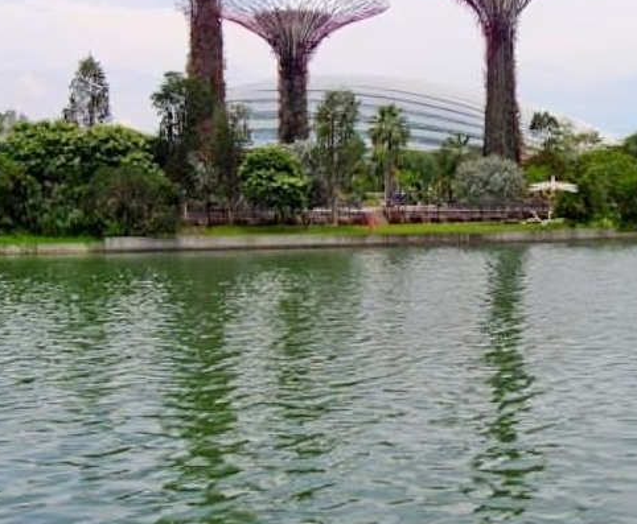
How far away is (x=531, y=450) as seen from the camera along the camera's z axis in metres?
13.0

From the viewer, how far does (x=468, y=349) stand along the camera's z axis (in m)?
21.4

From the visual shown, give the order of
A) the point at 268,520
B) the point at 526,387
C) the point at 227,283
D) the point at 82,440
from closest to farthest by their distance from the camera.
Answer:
the point at 268,520, the point at 82,440, the point at 526,387, the point at 227,283

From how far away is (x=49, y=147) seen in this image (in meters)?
62.5

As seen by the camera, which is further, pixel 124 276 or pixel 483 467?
pixel 124 276

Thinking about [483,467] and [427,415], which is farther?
[427,415]

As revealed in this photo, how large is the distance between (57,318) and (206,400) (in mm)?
12000

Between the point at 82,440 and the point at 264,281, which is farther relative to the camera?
the point at 264,281

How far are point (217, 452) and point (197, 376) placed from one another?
5332mm

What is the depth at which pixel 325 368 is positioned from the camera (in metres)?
19.2

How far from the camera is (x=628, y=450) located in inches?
507

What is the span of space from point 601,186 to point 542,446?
194ft

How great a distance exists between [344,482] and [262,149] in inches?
2241

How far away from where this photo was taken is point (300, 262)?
49.0m

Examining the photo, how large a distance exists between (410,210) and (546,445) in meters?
60.9

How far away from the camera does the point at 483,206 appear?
3017 inches

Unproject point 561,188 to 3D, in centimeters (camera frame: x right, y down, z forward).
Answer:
(1614, -491, 7254)

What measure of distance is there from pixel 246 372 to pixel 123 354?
3.37m

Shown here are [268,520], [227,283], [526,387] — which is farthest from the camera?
[227,283]

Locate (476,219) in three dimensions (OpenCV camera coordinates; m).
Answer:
(10.64, -2.84, 73.79)

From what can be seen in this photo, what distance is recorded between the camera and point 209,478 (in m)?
12.2

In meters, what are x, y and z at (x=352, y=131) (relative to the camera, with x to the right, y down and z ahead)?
(2.26, -8.77, 73.48)

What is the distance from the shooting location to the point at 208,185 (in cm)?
6654
